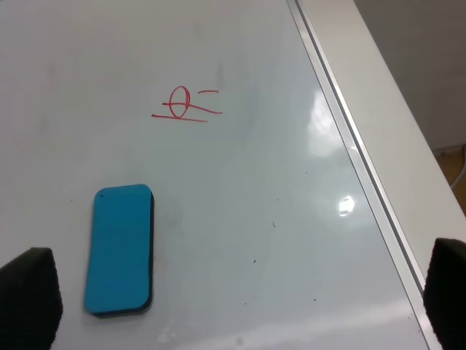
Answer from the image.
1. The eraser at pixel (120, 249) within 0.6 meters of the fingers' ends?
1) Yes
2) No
1
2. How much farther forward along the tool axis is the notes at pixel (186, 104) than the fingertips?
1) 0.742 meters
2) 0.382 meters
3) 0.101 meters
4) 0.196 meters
2
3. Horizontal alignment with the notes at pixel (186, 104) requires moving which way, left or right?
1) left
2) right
1
